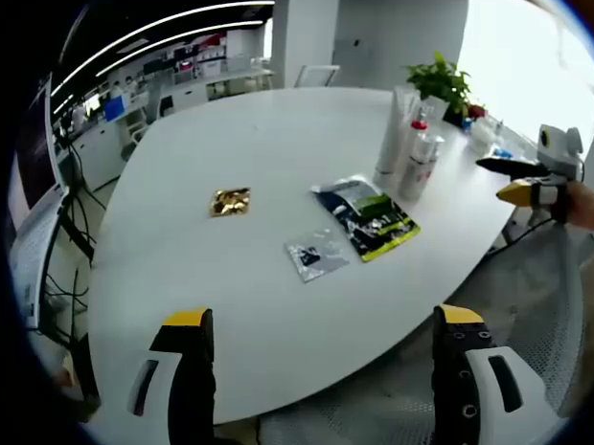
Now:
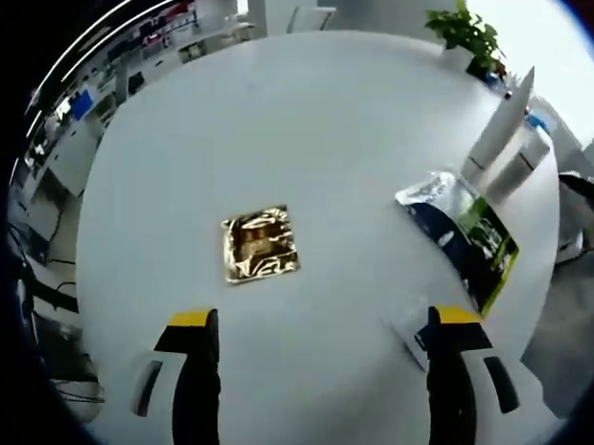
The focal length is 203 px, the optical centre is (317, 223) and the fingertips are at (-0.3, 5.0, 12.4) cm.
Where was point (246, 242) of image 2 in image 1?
[224, 201]
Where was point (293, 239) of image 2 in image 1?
[248, 202]
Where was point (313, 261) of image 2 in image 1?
[255, 212]
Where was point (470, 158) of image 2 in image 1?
[375, 166]
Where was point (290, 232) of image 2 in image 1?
[248, 199]
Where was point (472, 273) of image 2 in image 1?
[359, 231]
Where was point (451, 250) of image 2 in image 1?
[342, 217]
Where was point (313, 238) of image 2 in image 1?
[258, 203]
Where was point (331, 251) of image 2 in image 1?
[265, 208]
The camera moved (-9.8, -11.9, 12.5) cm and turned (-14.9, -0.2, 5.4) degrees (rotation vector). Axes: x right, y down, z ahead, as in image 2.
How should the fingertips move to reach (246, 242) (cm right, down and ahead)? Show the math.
In image 1: (224, 201)
Lens distortion: small
Corrected for the turn = (224, 201) rotated by (14.9, 0.2, -5.4) degrees = (215, 155)
Parallax in y = 155 - 242 = -87 px
Pixels from centre = 155 - 223 = -68 px
Depth = (focal length · move down - pixels from centre · move ahead) / parallax = (203 · (-11.9) - (-68) · 12.5) / (-87) = (-2415.7 - (-850)) / (-87) = -1565.7 / (-87) = 18.0 cm
Right of the camera ≈ -6.6 cm
Down from the camera ≈ 1.8 cm
From the fingertips = (right, down, depth) - fingertips = (-6.6, 1.8, 18.0) - (-0.3, 5.0, 12.4) = (-6.3, -3.2, 5.6) cm
Would the fingertips close on that exact spot? no
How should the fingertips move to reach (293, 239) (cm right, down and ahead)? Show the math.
In image 1: (248, 202)
Lens distortion: small
Corrected for the turn = (248, 202) rotated by (14.9, 0.2, -5.4) degrees = (240, 153)
Parallax in y = 153 - 239 = -86 px
Pixels from centre = 153 - 223 = -70 px
Depth = (focal length · move down - pixels from centre · move ahead) / parallax = (203 · (-11.9) - (-70) · 12.5) / (-86) = (-2415.7 - (-875)) / (-86) = -1540.7 / (-86) = 17.9 cm
Right of the camera = (x - centre x) · depth / focal length = (293 - 317) · 17.9 / 203 = -2.1 cm
Down from the camera = (y - centre y) · depth / focal length = (239 - 223) · 17.9 / 203 = 1.4 cm
From the fingertips = (right, down, depth) - fingertips = (-2.1, 1.4, 17.9) - (-0.3, 5.0, 12.4) = (-1.8, -3.6, 5.5) cm
Would the fingertips close on that exact spot? no
